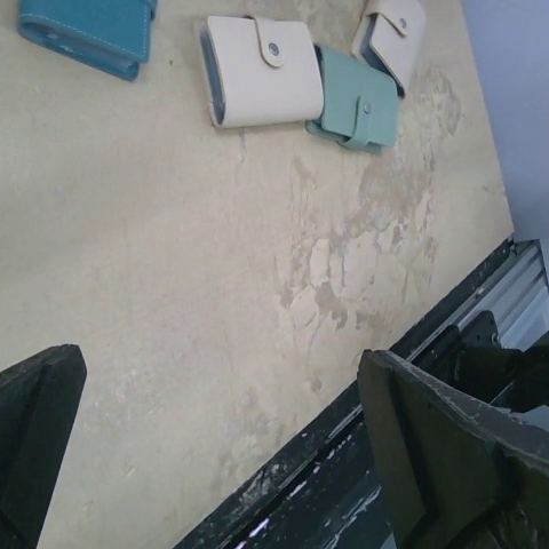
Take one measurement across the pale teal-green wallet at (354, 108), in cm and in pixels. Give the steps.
Physical span ≈ 7.9 cm
Endpoints: (349, 148), (360, 62)
Apparent span = √((360 - 349)² + (148 - 62)²) = 87 px
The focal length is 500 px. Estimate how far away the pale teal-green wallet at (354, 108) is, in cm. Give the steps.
Distance from the camera = focal length × physical span / apparent span = 500 × 7.9 / 87 = 45.4 cm
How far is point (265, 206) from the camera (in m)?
0.391
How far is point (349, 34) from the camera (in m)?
0.470
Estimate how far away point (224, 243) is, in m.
0.362
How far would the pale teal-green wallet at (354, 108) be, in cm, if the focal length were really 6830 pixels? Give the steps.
Distance from the camera = focal length × physical span / apparent span = 6830 × 7.9 / 87 = 620.2 cm
